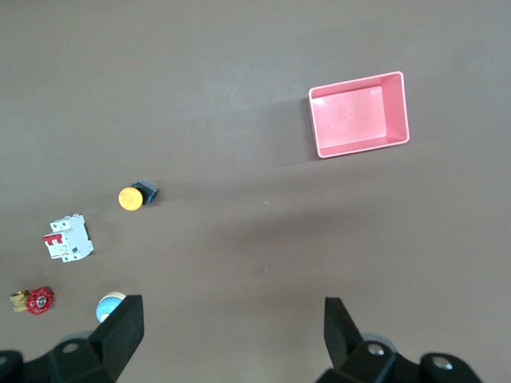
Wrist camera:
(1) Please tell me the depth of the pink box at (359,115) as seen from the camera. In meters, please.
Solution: 0.544
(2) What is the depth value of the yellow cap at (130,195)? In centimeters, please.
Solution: 50.1
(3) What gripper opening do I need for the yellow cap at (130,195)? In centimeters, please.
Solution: 3.9
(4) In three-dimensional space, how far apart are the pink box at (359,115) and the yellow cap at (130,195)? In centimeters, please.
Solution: 41.4
